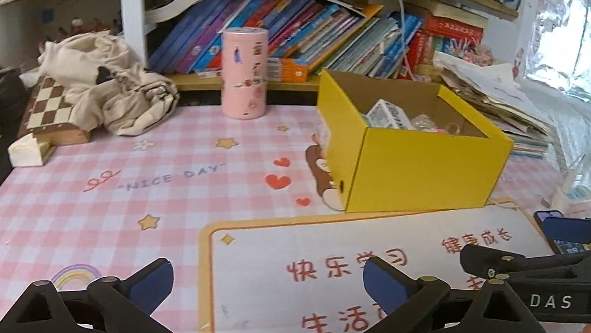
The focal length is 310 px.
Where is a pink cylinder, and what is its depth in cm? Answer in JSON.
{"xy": [246, 44], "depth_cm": 48.1}
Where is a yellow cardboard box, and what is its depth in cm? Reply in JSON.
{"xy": [382, 170], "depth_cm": 33.7}
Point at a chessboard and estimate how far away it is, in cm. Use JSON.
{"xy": [45, 119], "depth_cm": 43.9}
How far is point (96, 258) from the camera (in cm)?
29.2
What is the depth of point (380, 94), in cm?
49.7
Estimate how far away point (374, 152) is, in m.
0.322
